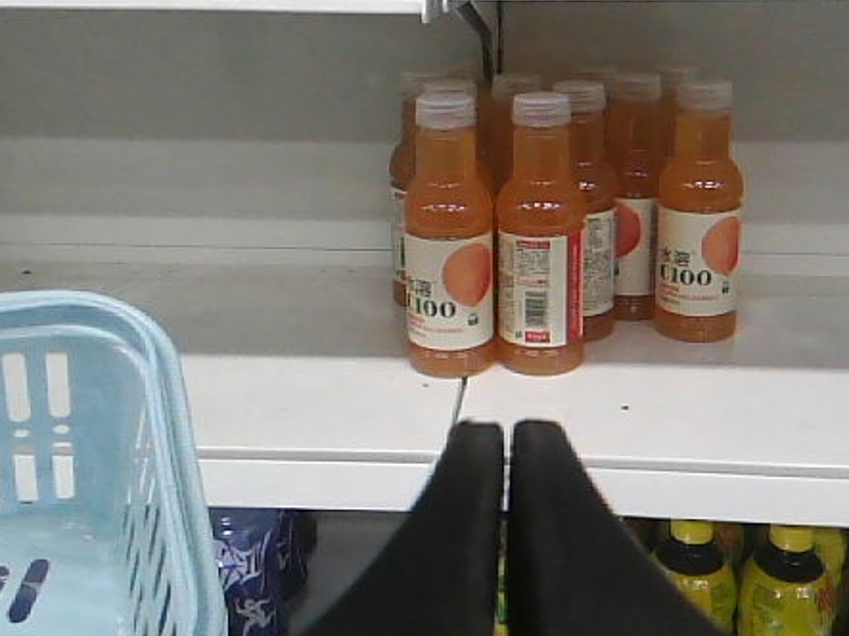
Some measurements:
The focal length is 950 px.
how far forward must the claw go to be level with the basket

~9.2 in

how much to move the arm left or right and up or down so it lines up with the basket

left: 7.5 in, down: 8.7 in

